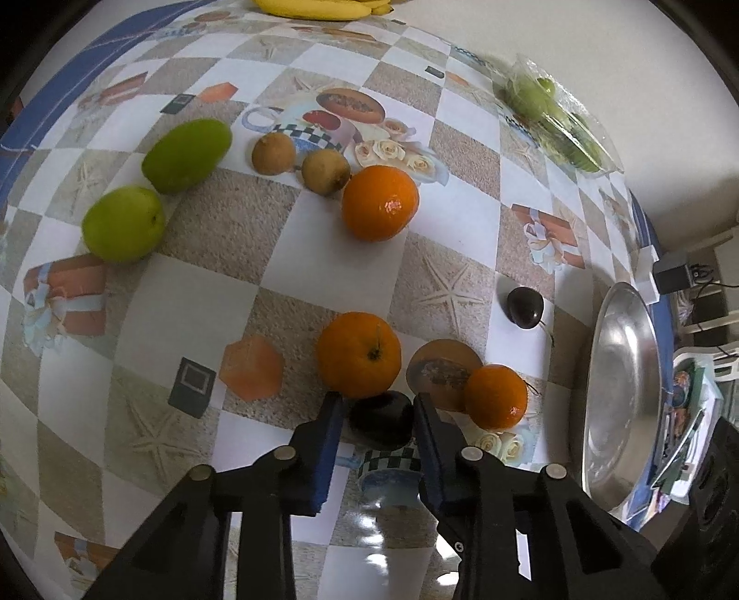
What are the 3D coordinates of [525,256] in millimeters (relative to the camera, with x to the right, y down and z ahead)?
(114, -52, 188)

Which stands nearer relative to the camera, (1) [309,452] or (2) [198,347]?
(1) [309,452]

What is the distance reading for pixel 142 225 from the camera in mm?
90

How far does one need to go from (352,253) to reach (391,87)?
0.559 feet

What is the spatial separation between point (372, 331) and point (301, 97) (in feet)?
0.59

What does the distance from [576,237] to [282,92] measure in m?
0.29

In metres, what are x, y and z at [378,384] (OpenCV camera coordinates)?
(0.001, 0.024, 0.115)

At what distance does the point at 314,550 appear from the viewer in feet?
0.37

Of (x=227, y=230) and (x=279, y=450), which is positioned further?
(x=227, y=230)

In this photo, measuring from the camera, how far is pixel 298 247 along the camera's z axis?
0.14m

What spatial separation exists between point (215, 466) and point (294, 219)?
13.2 centimetres

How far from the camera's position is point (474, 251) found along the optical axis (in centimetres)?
17.3

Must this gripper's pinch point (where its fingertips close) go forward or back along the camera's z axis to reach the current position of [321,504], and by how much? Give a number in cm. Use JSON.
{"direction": "back", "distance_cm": 6.4}

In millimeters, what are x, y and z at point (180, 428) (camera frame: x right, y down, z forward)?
(-92, 49, 105)

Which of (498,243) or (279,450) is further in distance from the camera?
(498,243)

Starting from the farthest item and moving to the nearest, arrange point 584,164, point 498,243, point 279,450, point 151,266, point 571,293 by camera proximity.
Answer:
point 584,164 → point 571,293 → point 498,243 → point 151,266 → point 279,450

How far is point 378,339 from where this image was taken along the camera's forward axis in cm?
11.4

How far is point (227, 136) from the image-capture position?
0.12m

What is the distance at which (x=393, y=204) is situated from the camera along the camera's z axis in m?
0.12

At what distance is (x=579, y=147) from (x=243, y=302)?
0.39 m

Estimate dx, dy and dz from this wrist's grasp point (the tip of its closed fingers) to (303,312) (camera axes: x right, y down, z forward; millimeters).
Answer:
(-34, -41, 3)

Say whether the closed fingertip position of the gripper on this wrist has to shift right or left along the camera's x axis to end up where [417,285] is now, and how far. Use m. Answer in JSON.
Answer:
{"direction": "right", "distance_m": 0.024}

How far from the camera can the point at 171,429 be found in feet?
0.34

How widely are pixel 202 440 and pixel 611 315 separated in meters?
0.35

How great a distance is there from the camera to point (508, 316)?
0.17 metres

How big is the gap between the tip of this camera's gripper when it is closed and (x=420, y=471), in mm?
52

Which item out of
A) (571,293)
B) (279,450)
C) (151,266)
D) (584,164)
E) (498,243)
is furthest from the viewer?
(584,164)
